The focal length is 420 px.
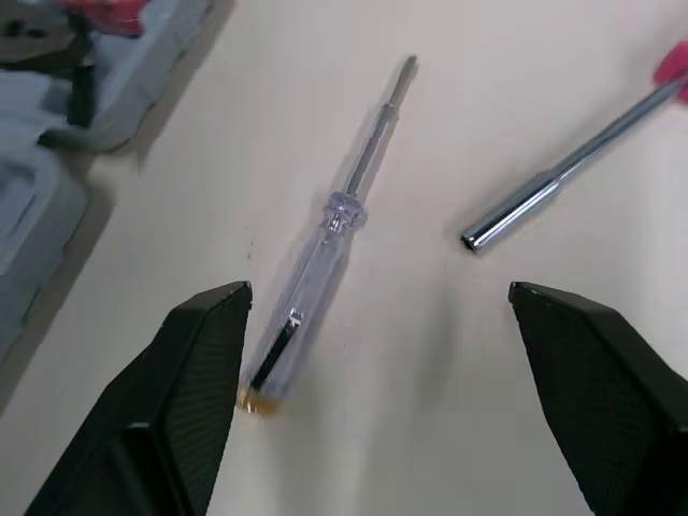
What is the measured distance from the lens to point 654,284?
0.371 ft

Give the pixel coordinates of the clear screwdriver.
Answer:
(323, 248)

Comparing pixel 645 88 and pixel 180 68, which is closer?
pixel 645 88

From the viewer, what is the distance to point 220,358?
80 millimetres

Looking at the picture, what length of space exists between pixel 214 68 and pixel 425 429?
148mm

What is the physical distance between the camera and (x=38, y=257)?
12.8 cm

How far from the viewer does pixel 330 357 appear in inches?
4.76

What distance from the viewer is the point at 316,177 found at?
14.0 centimetres

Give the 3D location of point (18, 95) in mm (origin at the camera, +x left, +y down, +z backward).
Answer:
(123, -64, -156)

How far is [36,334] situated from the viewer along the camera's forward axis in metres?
0.131

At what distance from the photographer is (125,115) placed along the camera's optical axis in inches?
5.76

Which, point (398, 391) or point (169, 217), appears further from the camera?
point (169, 217)

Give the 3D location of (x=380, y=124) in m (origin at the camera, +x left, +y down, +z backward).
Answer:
(-0.014, -0.048, -0.144)

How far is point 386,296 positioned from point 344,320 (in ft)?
0.048

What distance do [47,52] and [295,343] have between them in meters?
0.142

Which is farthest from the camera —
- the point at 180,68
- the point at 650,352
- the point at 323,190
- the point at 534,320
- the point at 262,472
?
the point at 180,68

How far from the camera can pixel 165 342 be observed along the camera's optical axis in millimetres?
67

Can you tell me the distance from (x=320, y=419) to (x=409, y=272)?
1.95 inches
